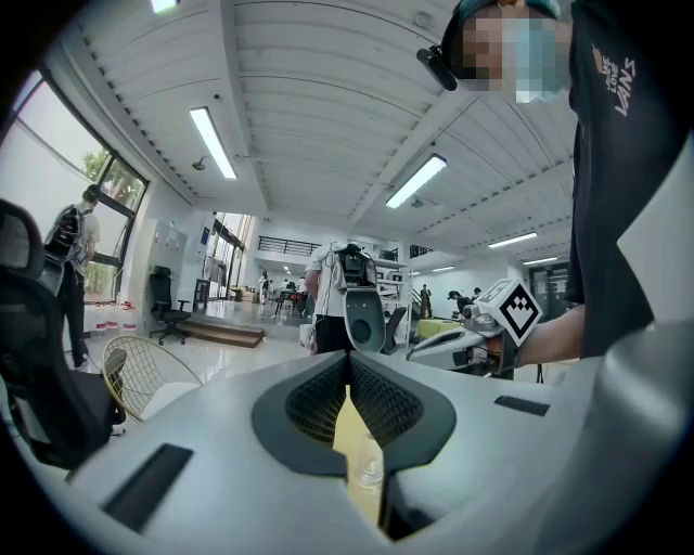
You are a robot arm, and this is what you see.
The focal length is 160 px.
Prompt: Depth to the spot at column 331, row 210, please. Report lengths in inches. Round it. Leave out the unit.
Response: 147

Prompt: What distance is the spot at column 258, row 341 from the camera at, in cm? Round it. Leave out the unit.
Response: 275

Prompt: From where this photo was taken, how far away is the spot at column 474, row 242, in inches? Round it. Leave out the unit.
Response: 169

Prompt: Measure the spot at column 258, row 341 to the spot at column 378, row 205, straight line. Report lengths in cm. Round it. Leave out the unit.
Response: 367

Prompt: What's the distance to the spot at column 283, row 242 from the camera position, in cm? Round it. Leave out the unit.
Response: 513

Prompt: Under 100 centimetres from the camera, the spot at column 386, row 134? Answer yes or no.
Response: no

